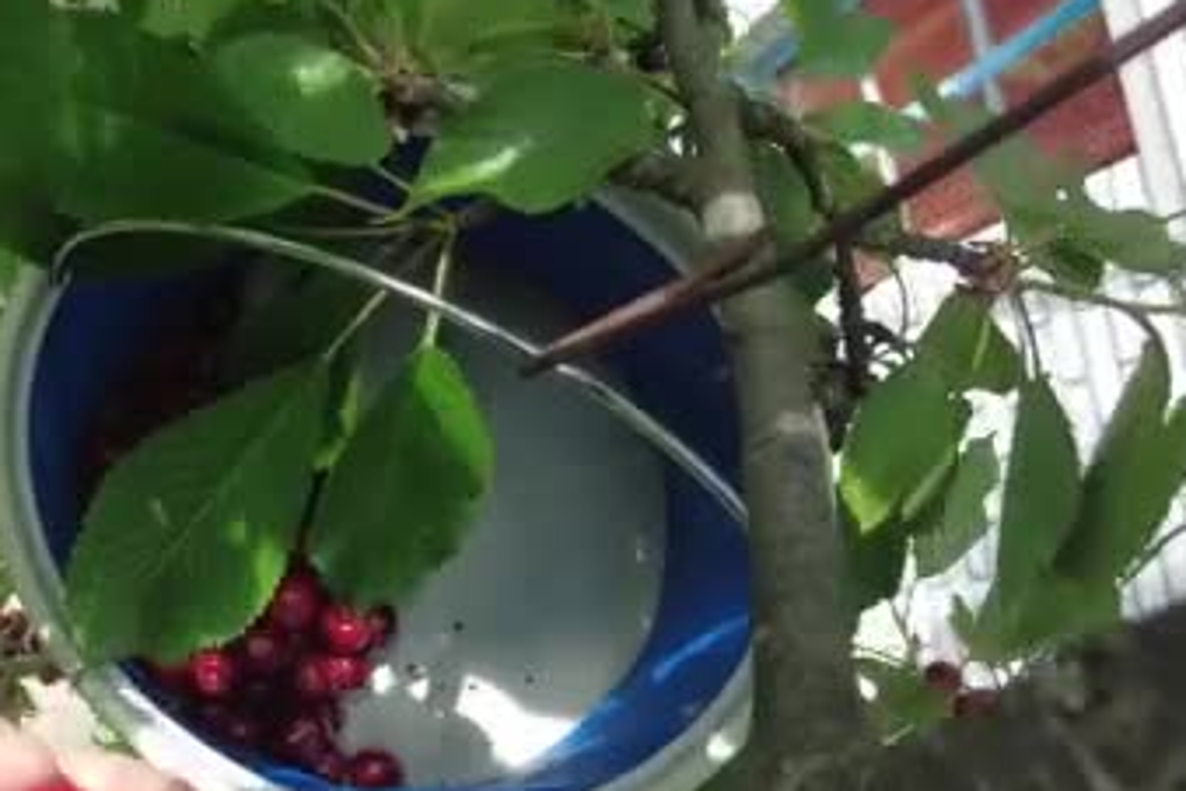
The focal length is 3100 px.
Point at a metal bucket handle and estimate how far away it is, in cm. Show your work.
Pixel: (449, 313)
Endpoints: (92, 229), (743, 502)
Span in pixels = sqrt((743 - 92)**2 + (502 - 229)**2) = 706 px
True span ~ 23.3 cm
Depth = focal length * true span / span in pixels = 3100 * 23.3 / 706 = 102.3 cm
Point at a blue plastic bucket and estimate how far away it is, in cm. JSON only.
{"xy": [519, 610], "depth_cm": 115.9}
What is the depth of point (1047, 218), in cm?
100.4
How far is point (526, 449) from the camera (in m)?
1.154
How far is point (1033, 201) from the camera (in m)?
1.009
